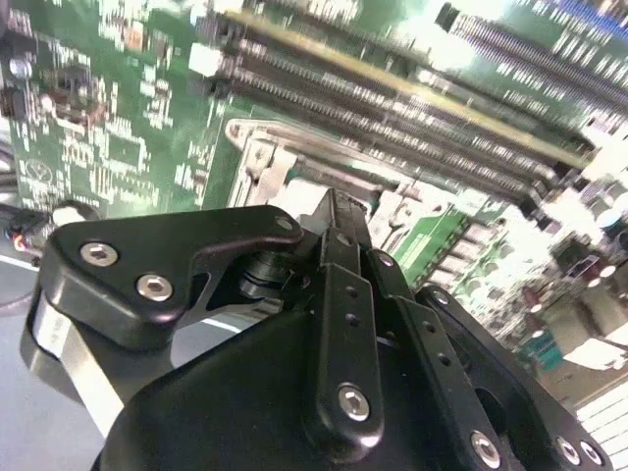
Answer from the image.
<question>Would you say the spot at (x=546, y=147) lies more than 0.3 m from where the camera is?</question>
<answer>No.</answer>
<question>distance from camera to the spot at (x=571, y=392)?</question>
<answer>It's roughly 0.211 m from the lens.</answer>
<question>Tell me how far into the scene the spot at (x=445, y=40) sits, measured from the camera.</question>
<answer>About 0.136 m from the camera.</answer>
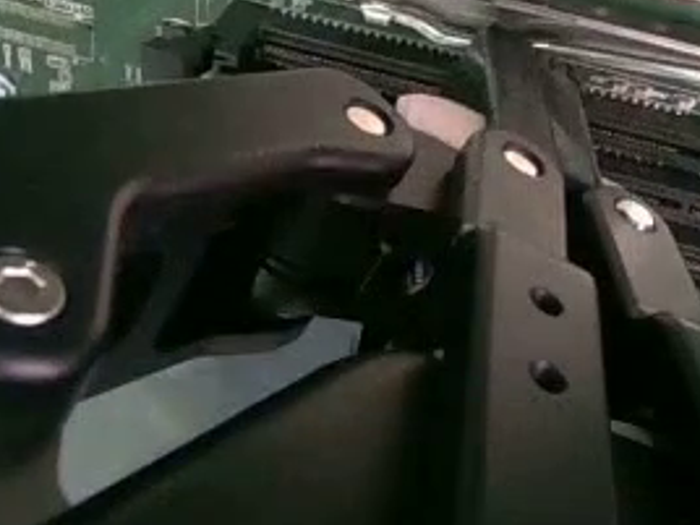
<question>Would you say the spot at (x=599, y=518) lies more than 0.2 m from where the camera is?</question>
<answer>No.</answer>
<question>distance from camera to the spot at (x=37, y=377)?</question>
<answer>It's roughly 0.072 m from the lens.</answer>
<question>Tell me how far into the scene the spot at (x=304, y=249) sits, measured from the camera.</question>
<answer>About 0.112 m from the camera.</answer>
